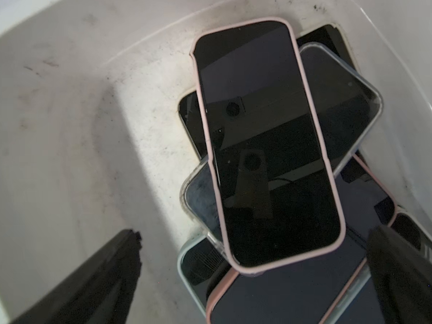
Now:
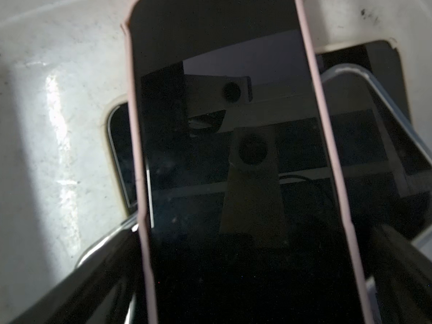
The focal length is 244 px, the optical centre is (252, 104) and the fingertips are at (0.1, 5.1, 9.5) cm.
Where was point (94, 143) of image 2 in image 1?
[171, 121]
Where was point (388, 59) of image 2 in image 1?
[333, 34]
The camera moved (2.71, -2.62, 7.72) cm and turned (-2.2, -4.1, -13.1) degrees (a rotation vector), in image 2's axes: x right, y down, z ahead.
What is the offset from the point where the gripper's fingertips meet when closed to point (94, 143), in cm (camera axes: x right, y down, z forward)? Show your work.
Same point in image 1: (171, 121)
Lens distortion: small
With the camera's turn undone = (171, 121) rotated by (2.2, 4.1, 13.1) degrees = (189, 95)
Disparity in x = 189 - 94 = 95 px
Pixels from centre = 189 - 252 = -63 px
Depth = (focal length * move right - pixels from centre * move ahead) / disparity = (244 * 2.71 - (-63) * 7.72) / 95 = (661.24 - (-486.36)) / 95 = 1147.6 / 95 = 12.1 cm
Right of the camera = (x - centre x) * depth / focal length = (94 - 252) * 12.1 / 244 = -7.8 cm
Down from the camera = (y - centre y) * depth / focal length = (143 - 104) * 12.1 / 244 = 1.9 cm
From the fingertips = (right, down, depth) - fingertips = (-7.8, 1.9, 12.1) - (0.1, 5.1, 9.5) = (-7.9, -3.2, 2.6) cm
Between the fingers? no
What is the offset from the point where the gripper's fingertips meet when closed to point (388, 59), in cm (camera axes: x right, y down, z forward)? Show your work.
Same point in image 1: (333, 34)
Lens distortion: small, but non-square pixels can throw off triangulation
Depth by eye ≈ 13.5 cm
Right of the camera ≈ 7.6 cm
Down from the camera ≈ -2.3 cm
From the fingertips = (right, down, depth) - fingertips = (7.6, -2.3, 13.5) - (0.1, 5.1, 9.5) = (7.5, -7.4, 4.0) cm
Between the fingers? no
